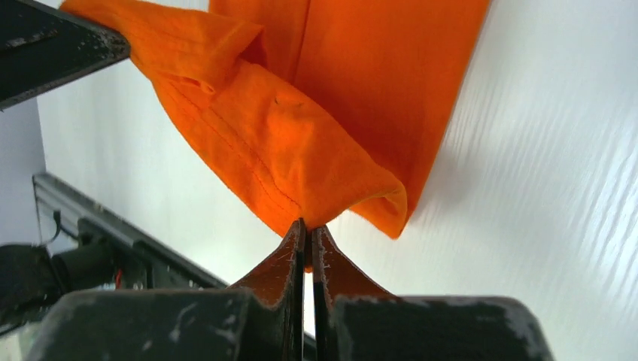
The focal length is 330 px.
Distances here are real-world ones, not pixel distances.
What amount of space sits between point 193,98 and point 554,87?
18.3cm

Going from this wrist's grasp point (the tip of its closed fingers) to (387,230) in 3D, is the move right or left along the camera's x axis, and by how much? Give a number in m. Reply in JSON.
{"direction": "right", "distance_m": 0.048}

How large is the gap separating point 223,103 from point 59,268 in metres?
0.39

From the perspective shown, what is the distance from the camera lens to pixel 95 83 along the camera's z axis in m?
0.42

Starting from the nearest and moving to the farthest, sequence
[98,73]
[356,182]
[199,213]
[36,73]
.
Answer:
1. [356,182]
2. [36,73]
3. [199,213]
4. [98,73]

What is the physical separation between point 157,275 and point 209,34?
0.34 m

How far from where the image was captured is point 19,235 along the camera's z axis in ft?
2.07

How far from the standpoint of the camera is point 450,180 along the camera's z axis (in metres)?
0.19

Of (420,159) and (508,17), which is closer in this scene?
(508,17)

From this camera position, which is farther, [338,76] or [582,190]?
[338,76]

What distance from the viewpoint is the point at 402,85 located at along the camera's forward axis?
193mm

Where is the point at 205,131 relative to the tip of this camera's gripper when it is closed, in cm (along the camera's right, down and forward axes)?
(-5.8, -4.8, 2.7)

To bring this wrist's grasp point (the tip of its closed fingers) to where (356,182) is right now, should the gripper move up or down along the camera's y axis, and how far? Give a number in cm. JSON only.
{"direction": "up", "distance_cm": 2.1}

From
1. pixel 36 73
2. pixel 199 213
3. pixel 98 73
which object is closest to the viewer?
pixel 36 73

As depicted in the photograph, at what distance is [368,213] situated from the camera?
0.699ft

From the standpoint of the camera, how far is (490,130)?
175 mm

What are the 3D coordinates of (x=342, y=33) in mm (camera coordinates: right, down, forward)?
(15, -96, 208)

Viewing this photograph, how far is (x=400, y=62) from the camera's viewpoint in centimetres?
19.2

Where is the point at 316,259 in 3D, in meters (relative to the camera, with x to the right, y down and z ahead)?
(-0.001, 0.023, 0.098)

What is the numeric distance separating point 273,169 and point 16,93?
134mm

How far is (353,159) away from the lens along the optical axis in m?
0.15

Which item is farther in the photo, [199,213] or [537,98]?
[199,213]

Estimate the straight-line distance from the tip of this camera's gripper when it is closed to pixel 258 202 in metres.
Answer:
0.04

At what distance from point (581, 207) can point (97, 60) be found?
0.880 ft

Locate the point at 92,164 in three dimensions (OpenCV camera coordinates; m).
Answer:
(-0.329, -0.027, 0.466)

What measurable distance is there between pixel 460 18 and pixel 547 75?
0.05 metres

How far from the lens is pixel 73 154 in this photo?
0.50m
